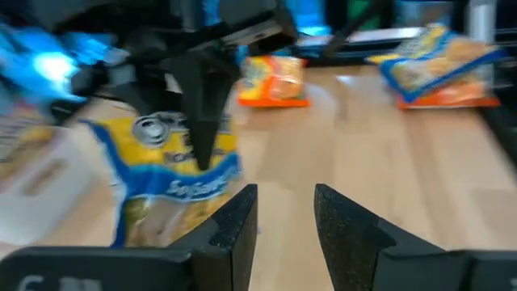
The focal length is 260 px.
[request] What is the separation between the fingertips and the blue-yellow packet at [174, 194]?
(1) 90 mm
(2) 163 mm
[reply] (1) 90 mm
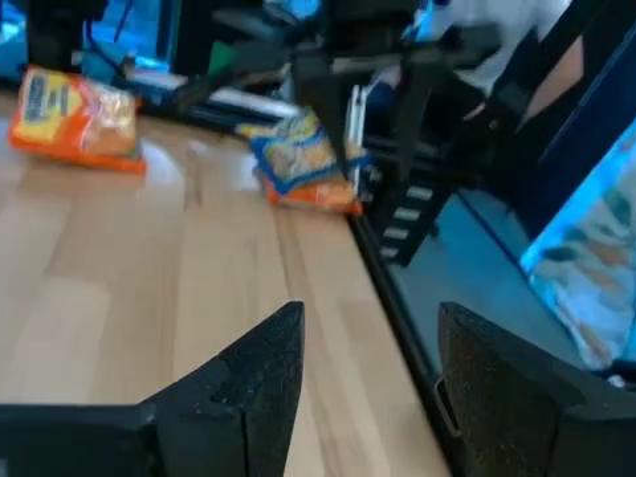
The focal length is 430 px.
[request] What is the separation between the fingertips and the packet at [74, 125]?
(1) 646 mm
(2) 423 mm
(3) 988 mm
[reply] (2) 423 mm
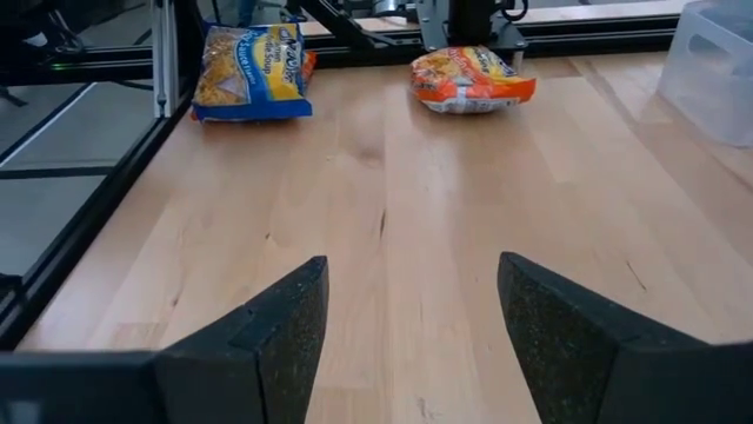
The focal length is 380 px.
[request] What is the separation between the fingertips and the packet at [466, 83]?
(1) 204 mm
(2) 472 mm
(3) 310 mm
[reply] (3) 310 mm
